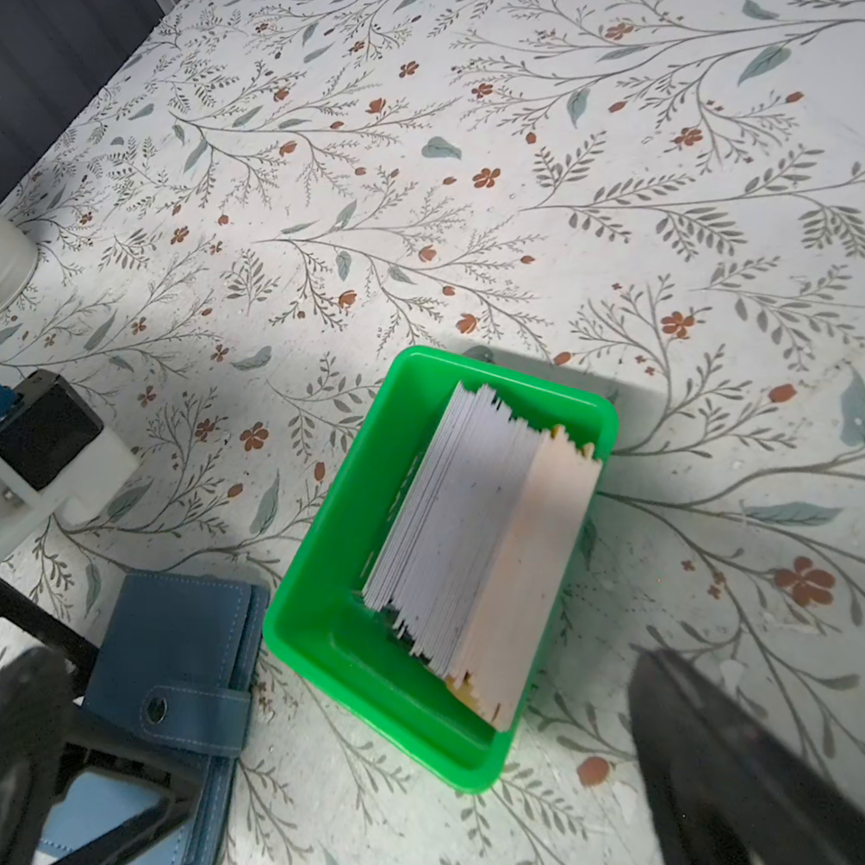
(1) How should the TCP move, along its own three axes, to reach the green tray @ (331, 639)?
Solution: 0.6 centimeters to the left; 11.6 centimeters down; 9.9 centimeters forward
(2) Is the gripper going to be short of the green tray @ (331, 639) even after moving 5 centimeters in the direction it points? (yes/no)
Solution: yes
